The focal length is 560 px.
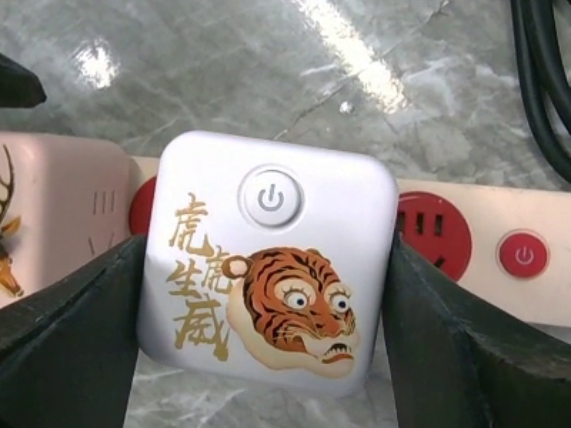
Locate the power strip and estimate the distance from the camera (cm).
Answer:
[570, 228], 19.0 cm

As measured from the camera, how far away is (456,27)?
22.2 centimetres

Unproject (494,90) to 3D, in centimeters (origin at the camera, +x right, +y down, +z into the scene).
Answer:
(8.3, -4.9, 22.0)

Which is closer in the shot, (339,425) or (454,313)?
(454,313)

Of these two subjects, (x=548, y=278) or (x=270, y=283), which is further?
(x=548, y=278)

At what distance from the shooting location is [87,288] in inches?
4.23

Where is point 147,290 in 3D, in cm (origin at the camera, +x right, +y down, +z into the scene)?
(-3.2, 1.8, 13.1)

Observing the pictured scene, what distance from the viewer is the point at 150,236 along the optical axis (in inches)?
5.18

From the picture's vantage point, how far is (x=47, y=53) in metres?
0.252

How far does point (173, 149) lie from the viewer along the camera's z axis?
131 millimetres

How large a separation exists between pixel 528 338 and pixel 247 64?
7.13 inches

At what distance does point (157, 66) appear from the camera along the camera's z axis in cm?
24.3

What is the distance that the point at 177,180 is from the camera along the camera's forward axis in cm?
13.0

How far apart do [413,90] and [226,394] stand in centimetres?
14.9

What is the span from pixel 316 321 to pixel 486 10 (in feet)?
0.518

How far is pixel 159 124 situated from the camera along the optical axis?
244 millimetres

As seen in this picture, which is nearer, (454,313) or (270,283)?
(454,313)

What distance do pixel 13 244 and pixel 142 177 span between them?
0.217 ft
